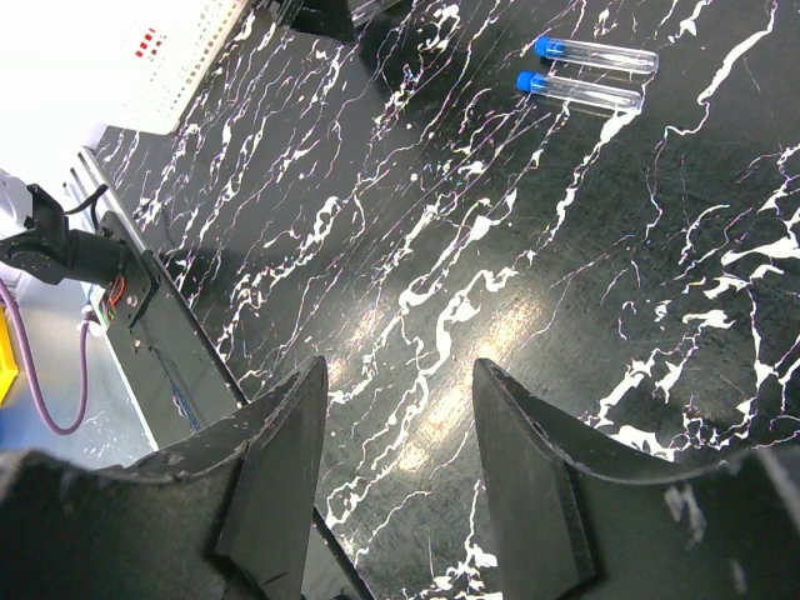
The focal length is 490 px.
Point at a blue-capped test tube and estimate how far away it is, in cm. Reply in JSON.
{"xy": [581, 53], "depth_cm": 33.5}
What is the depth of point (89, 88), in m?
0.764
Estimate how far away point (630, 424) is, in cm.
27.7
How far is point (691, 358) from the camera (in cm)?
26.6
